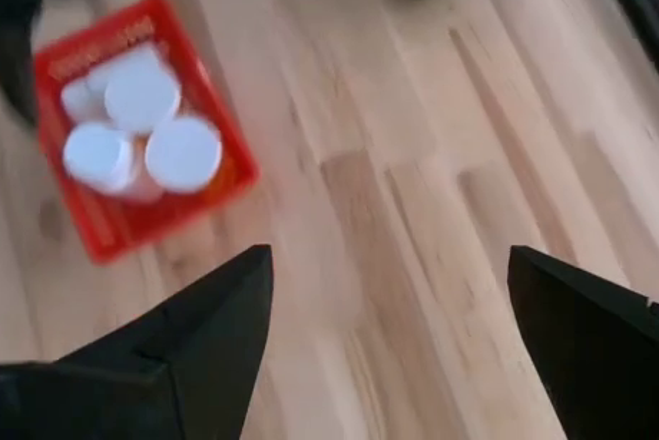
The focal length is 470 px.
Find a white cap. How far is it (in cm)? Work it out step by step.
Pixel: (184, 145)
Edges: (146, 154), (221, 154)
Size in pixels = 221 − 146 = 75 px
Physical size ≈ 4.5 cm
Depth = focal length × physical size / size in pixels = 470 × 4.5 / 75 = 28.2 cm
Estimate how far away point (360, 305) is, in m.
0.325
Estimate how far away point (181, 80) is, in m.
0.319
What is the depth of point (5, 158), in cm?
34.8
